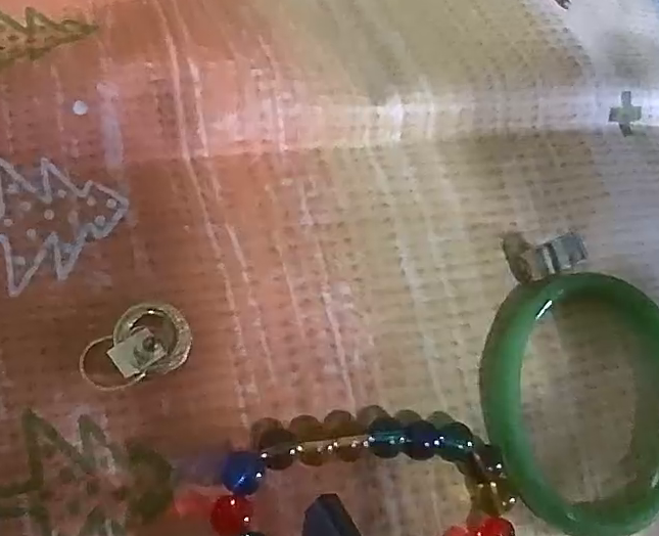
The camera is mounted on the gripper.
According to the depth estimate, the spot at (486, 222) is 17.4 centimeters from the camera.
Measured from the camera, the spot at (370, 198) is 16.7 centimeters away.
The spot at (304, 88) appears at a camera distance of 17.2 centimeters.
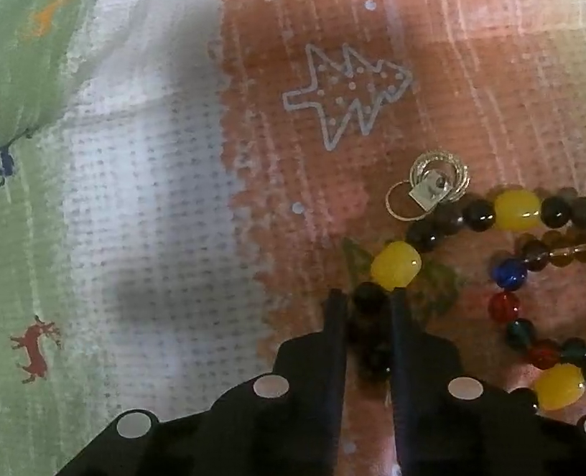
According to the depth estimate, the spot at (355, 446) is 11.3 centimeters from the camera.
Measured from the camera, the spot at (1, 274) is 15.8 centimeters away.
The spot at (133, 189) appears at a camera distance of 14.4 centimeters.
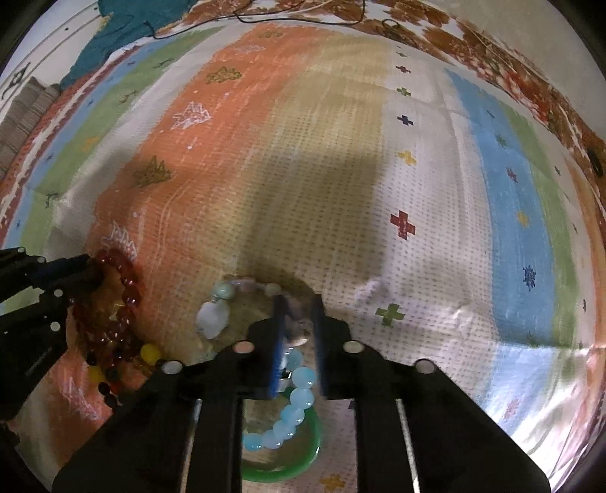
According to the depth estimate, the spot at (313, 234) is 13.3 centimeters from the camera.
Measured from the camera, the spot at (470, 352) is 10.7 centimeters away.
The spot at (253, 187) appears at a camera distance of 14.5 centimeters.
